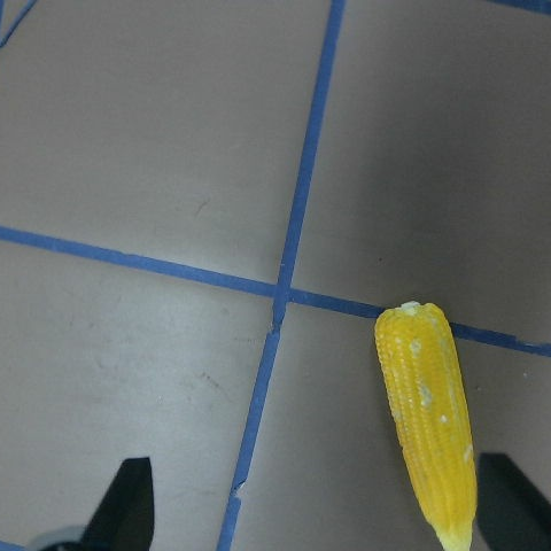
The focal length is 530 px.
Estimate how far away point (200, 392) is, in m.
0.394
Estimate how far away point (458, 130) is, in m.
0.380
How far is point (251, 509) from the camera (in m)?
0.401
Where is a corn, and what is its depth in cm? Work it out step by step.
Location: (416, 344)
Edges: (398, 435), (468, 419)
Size in the image = √((468 - 398)² + (435 - 419)²) = 72 px
Real size ≈ 4.7 cm
Depth = focal length · real size / size in the image = 530 · 4.7 / 72 = 34.6 cm
